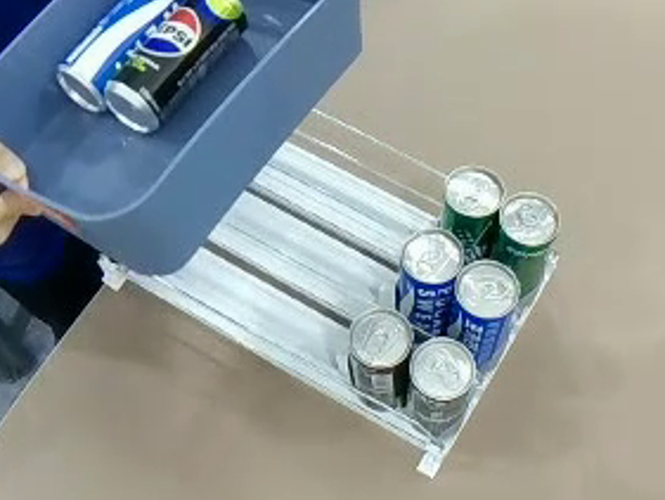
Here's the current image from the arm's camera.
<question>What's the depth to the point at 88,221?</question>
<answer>approximately 0.528 m</answer>
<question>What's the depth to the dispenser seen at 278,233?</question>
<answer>approximately 0.855 m</answer>
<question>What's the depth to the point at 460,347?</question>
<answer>approximately 0.658 m</answer>
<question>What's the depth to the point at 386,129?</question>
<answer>approximately 0.915 m</answer>
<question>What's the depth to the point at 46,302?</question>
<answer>approximately 1.073 m</answer>
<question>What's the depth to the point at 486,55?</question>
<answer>approximately 0.961 m</answer>
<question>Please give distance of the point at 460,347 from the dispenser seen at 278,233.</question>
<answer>approximately 0.267 m</answer>
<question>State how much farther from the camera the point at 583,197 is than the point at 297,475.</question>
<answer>approximately 0.123 m</answer>
